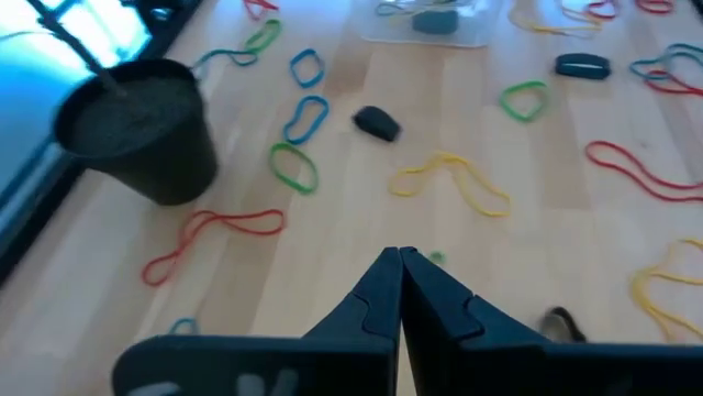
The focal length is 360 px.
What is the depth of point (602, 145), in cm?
36.0
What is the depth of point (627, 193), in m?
0.33
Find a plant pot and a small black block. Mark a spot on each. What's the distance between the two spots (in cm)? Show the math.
Plant pot: pixel (135, 135), depth: about 29.7 cm
Small black block: pixel (375, 121), depth: about 37.7 cm
Difference in the image plane: about 20.8 cm
Depth difference = 37.7 - 29.7 = 8.0 cm
Total distance = sqrt(difference in the image plane^2 + depth difference^2) = sqrt(20.8^2 + 8.0^2) = 22.3 cm
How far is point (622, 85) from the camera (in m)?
0.40
